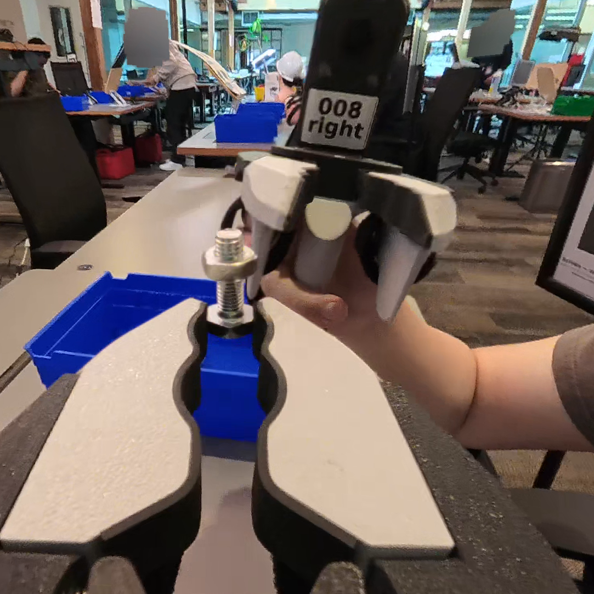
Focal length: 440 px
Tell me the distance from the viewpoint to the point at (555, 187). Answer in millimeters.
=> ~4175 mm
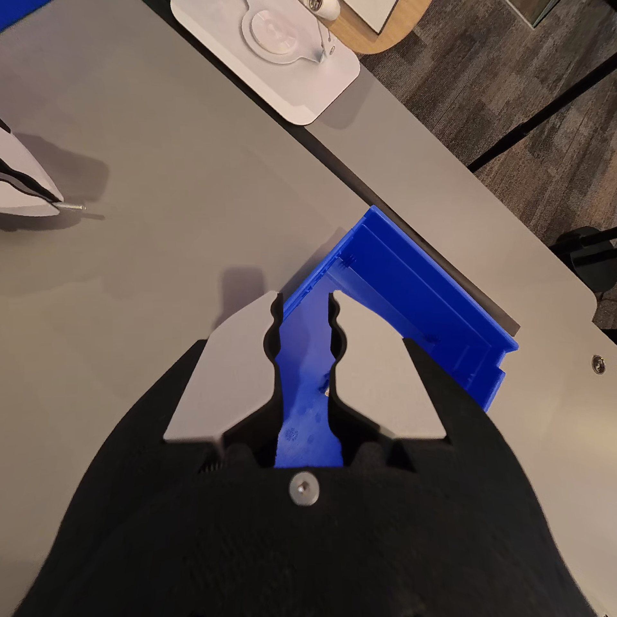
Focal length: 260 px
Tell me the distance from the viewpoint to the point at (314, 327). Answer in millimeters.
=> ~322 mm
